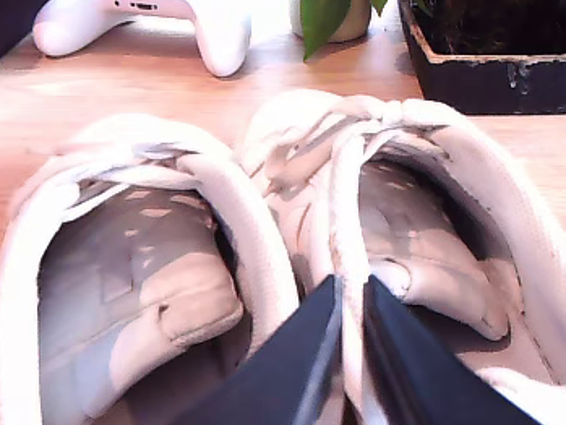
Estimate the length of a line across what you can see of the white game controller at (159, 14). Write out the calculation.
Real span ~ 14.5 cm
Opposite edges: (49, 1), (250, 26)
Apparent span = sqrt((250 - 49)**2 + (26 - 1)**2) = 203 px
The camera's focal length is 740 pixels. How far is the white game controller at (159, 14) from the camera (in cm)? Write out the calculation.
Depth = focal length * real span / apparent span = 740 * 14.5 / 203 = 52.9 cm
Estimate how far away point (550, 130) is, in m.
0.446
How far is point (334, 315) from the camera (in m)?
0.112
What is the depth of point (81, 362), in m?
0.214
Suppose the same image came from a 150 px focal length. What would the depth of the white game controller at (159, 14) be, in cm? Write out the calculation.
Depth = focal length * real span / apparent span = 150 * 14.5 / 203 = 10.7 cm
